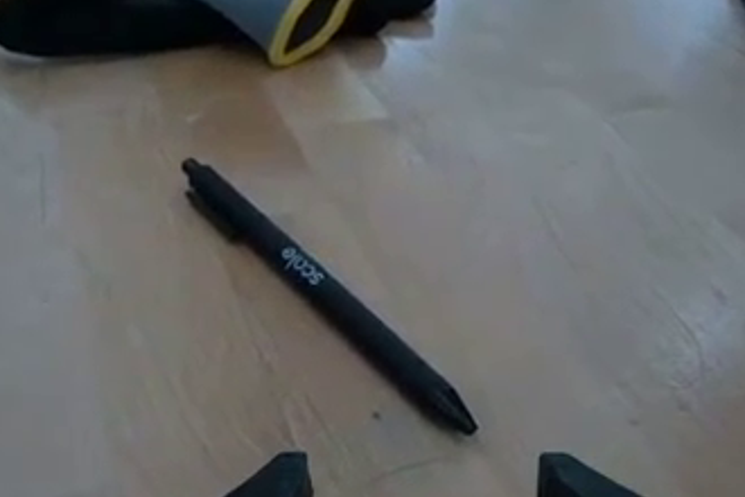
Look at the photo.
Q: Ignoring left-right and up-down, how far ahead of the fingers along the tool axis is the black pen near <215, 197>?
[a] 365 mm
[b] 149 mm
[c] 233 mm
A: b
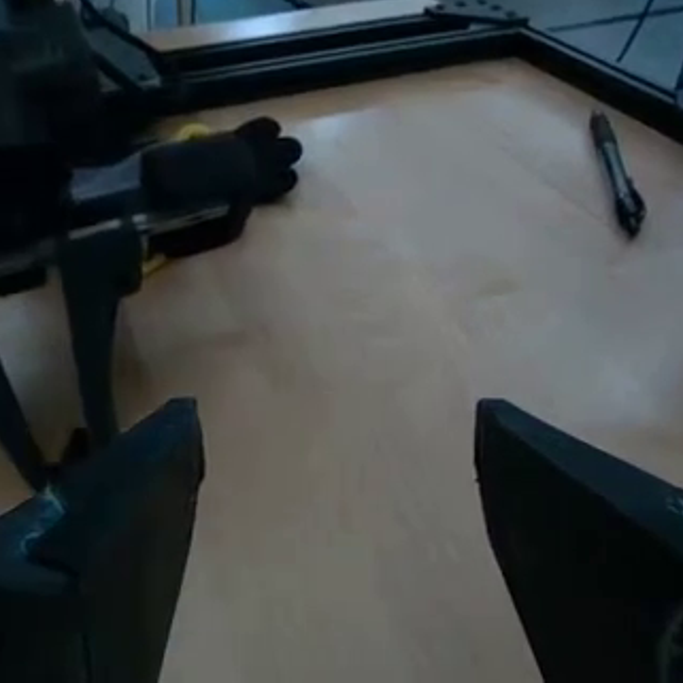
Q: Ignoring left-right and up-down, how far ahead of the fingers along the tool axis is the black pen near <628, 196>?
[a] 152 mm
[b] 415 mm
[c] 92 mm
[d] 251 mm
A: d
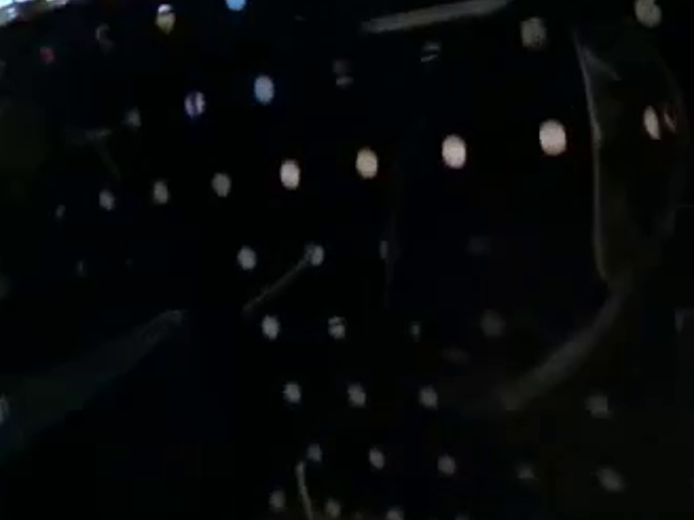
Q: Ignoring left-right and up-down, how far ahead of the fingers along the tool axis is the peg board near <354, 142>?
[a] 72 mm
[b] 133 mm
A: b
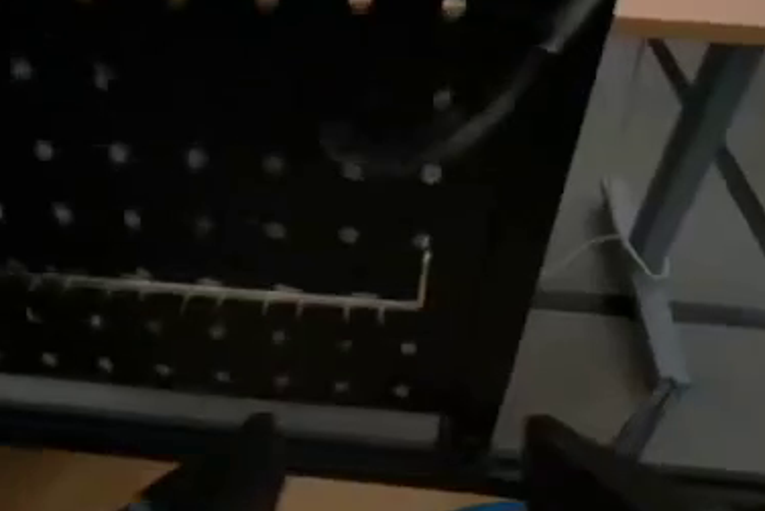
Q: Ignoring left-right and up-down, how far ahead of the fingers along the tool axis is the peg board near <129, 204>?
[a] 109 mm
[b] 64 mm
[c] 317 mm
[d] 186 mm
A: d
